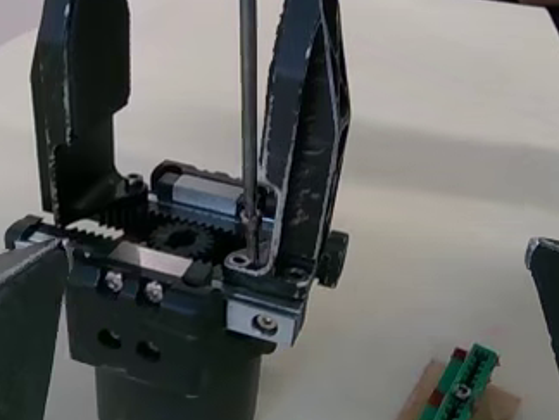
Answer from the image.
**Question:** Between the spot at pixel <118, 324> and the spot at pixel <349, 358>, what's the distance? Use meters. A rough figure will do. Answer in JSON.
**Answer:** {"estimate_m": 0.10}

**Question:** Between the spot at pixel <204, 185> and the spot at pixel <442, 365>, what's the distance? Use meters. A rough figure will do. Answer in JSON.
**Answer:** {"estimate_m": 0.11}

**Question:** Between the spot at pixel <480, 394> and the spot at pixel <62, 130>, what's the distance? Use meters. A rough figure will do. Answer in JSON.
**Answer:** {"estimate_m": 0.15}

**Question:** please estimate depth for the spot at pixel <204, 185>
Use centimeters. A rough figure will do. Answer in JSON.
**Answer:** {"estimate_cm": 19}

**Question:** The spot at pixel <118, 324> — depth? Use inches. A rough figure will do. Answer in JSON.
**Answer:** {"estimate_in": 6}

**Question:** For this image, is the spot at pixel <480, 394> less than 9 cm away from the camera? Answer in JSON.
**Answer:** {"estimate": false}

